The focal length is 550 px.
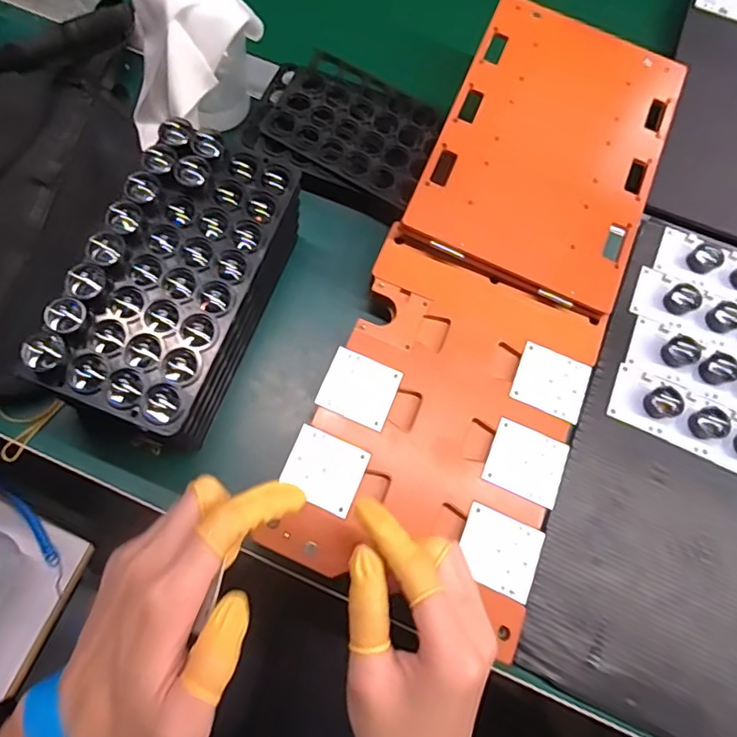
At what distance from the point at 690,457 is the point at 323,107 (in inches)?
15.14

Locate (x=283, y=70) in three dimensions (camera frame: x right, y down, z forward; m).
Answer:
(-0.077, -0.262, 0.460)

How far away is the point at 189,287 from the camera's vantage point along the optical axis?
328 mm

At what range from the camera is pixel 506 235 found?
16.03 inches

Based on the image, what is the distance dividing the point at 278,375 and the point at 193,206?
13.5cm

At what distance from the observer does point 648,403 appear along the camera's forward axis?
432mm

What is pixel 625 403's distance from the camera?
0.433 meters

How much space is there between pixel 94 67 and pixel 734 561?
0.607m

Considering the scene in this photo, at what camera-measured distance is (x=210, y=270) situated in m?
0.332

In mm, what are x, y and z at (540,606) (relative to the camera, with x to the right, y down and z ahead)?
(107, 152, 387)

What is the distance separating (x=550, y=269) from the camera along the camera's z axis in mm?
410

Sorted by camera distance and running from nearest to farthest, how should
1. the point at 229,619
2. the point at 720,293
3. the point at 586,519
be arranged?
1. the point at 229,619
2. the point at 586,519
3. the point at 720,293

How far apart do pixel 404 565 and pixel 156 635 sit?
12.1cm

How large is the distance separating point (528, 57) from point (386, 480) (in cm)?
34.7

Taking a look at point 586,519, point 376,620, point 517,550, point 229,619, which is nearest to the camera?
point 229,619

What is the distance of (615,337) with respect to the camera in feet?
1.470

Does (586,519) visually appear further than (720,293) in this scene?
No

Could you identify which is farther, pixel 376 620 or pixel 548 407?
pixel 548 407

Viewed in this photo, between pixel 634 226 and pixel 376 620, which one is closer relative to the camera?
pixel 376 620

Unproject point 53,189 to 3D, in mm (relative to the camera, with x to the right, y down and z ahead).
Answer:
(-248, -141, 397)

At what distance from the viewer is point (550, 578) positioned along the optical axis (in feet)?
1.289

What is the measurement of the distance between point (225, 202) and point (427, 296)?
0.158 m

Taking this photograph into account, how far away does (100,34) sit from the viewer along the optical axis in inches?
16.69
